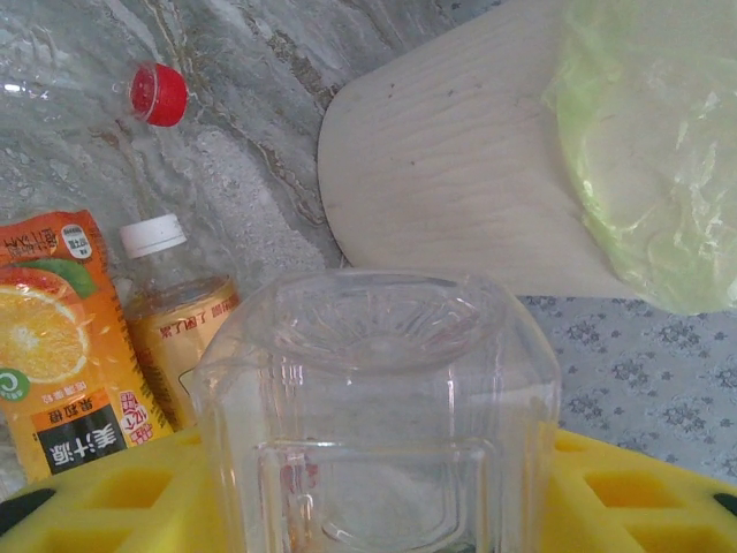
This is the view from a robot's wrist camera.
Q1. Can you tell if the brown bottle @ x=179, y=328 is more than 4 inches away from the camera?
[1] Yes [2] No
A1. [1]

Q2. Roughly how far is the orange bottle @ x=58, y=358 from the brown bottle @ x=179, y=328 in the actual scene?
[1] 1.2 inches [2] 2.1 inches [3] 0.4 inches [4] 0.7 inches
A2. [2]

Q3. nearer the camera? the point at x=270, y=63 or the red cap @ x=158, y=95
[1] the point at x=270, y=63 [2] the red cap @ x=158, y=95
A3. [2]

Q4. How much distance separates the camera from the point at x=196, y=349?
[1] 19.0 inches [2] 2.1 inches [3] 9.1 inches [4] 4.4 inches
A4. [3]

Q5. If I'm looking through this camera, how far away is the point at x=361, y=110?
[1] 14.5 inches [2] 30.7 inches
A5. [1]

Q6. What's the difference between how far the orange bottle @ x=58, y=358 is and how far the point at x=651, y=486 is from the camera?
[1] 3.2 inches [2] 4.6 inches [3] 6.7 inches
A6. [2]

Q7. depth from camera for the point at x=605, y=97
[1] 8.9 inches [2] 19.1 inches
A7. [1]

